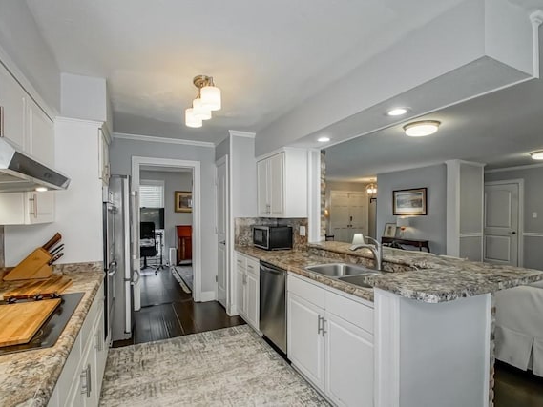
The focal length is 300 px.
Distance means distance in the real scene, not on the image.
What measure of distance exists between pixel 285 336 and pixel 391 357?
4.38 feet

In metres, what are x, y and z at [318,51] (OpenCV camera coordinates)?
(0.31, -1.01, 2.00)

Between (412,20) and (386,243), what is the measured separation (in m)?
6.16

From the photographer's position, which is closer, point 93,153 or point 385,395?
point 385,395

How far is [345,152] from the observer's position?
16.9 ft

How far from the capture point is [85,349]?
5.20ft

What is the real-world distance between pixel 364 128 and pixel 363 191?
26.5 ft

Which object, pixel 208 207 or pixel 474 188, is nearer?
pixel 208 207

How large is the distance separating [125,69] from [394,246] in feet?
21.2

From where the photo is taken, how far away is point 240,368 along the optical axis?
2.61 metres

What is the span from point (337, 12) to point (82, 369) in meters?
2.24

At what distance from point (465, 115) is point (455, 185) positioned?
3130 millimetres

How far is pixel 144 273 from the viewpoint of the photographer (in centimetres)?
649

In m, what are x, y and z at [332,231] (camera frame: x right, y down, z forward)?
(1.97, 0.89, 9.70)

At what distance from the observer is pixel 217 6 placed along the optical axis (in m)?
1.57

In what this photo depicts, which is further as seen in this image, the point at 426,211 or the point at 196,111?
the point at 426,211

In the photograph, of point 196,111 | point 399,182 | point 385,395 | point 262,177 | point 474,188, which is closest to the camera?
point 385,395

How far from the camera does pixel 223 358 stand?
277 centimetres

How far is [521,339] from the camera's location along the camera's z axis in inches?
98.8

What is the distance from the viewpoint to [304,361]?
2395 mm

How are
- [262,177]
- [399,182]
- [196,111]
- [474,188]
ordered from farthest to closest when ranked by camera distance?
[399,182] → [474,188] → [262,177] → [196,111]

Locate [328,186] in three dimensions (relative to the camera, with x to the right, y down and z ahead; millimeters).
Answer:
(1843, -552, 9690)

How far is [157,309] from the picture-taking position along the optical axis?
4.15 m
